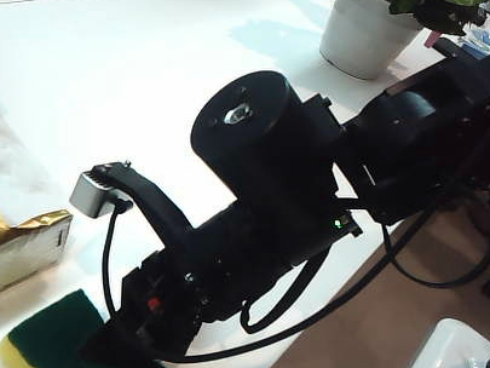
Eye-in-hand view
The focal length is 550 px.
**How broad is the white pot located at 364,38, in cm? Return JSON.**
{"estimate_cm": 12.6}

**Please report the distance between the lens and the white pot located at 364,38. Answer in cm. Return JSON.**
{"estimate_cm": 87.6}

